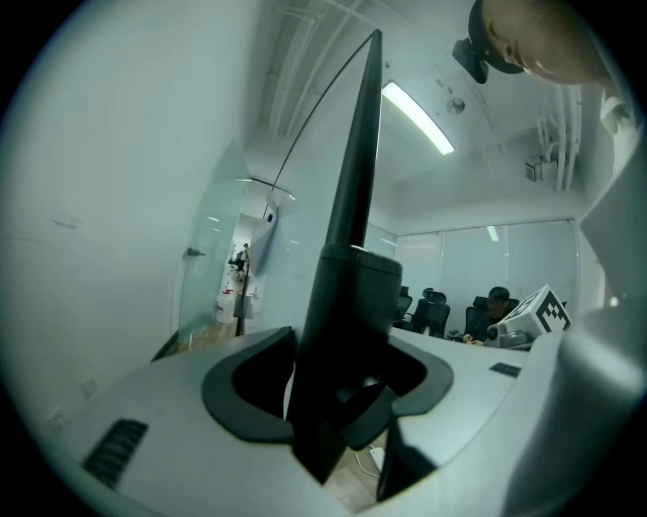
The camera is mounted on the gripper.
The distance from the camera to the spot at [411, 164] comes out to 2.7 m.
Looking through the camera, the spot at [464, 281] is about 2.1 m away.
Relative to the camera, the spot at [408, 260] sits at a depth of 3.2 m.
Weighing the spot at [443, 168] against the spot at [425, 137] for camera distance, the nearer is the spot at [425, 137].
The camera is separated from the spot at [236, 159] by 1.6 m.
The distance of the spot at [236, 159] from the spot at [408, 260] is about 3.7 m.
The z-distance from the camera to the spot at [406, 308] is 2.2 m.
